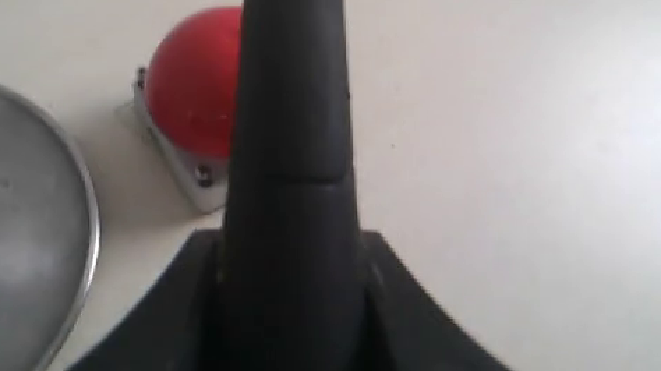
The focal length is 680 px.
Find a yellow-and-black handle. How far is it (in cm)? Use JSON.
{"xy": [290, 257], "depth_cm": 8.4}
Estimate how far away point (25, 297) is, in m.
0.321
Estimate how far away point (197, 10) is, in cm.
44.3
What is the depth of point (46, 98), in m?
0.391
